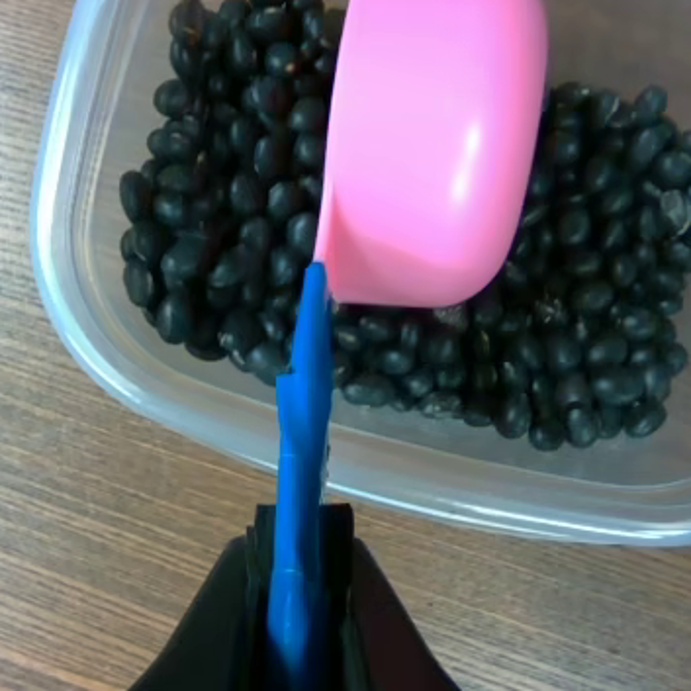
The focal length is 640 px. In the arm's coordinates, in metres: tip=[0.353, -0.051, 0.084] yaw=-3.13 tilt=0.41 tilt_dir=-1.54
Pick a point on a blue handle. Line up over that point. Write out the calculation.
Blue handle: at (304, 629)
Going straight down, the gripper lands at: (299, 570)
Offset right in the image: about 0.001 m
Offset up in the image: about 0.003 m
Image right, in the arm's axes = (cos(yaw), sin(yaw)) = (cos(-3.13), sin(-3.13)) = (-1.000, -0.012)
Image up, in the arm's axes = (-sin(yaw), cos(yaw)) = (0.012, -1.000)
Move = offset right * image right + offset up * image up = 0.001 * (-1.000, -0.012) + 0.003 * (0.012, -1.000) = (-0.001, -0.003) m
Goal = tip + move = (0.353, -0.051) + (-0.001, -0.003) = (0.352, -0.054) m
Length of the move = sqrt((-0.001)^2 + (-0.003)^2) = 0.003 m
Already lined up (within 0.02 m)? 0.003 < 0.02, so yes
